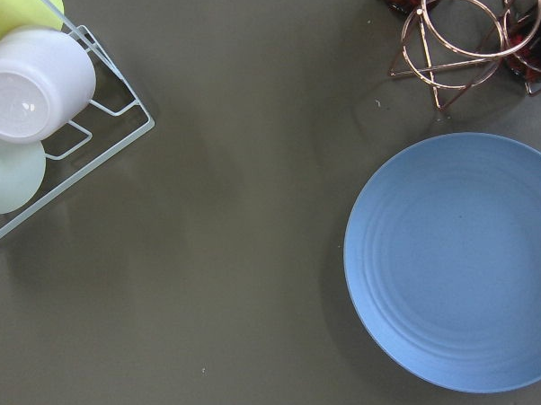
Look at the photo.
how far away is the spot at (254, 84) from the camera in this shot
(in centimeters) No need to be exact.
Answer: 43 cm
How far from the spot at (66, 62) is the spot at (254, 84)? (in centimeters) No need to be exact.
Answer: 18 cm
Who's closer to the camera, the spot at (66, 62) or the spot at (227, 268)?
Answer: the spot at (66, 62)
